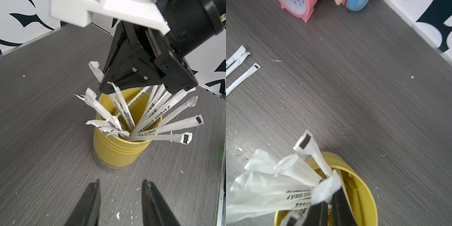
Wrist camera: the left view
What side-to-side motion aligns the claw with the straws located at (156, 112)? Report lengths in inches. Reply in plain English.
The lateral move that lines the hand up with the straws located at (156, 112) is 2.5 inches right.

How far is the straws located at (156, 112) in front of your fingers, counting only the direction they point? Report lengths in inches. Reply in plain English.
Ignoring sideways offset, the straws located at (156, 112) are ahead of the fingertips along the gripper's pointing direction by 6.4 inches.

